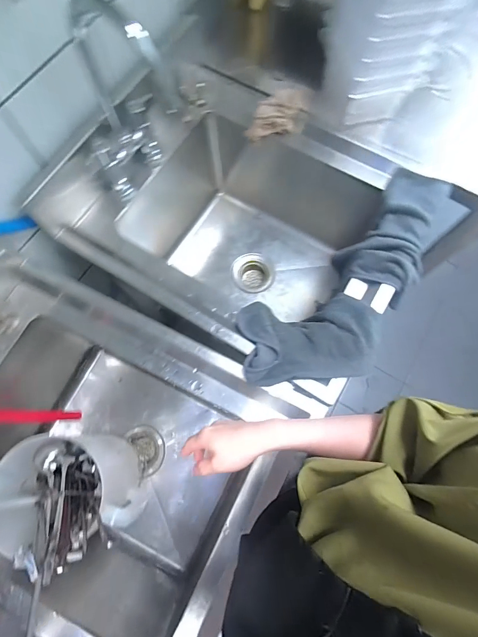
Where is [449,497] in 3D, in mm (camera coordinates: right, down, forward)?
(142, 121, 228)

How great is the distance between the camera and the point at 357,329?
1.821 ft

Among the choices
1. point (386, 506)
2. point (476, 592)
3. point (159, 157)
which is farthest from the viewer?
point (159, 157)

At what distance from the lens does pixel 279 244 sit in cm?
94.5

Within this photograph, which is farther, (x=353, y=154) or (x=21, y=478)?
(x=353, y=154)

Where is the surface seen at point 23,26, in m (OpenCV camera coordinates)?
(-0.273, -0.370, 0.429)

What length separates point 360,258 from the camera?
0.627 metres

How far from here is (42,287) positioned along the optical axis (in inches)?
24.55

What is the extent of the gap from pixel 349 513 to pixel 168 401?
64.5 cm

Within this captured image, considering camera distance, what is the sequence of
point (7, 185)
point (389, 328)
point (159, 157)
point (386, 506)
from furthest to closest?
point (389, 328) → point (159, 157) → point (7, 185) → point (386, 506)

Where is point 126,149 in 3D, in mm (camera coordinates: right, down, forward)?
(-208, -312, 625)

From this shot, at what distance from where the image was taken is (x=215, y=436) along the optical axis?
1.314ft

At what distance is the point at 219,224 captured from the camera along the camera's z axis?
980 millimetres

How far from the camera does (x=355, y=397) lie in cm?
133.7

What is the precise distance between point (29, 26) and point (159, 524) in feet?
2.930

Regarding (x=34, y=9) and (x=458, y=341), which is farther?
(x=458, y=341)

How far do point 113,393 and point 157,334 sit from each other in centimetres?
35.5

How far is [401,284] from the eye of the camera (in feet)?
1.933

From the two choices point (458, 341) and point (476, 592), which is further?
point (458, 341)

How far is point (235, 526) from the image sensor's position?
50.4 centimetres

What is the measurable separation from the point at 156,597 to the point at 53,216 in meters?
0.737

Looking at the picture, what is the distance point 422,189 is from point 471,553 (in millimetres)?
630

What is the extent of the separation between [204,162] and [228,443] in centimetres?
68.8
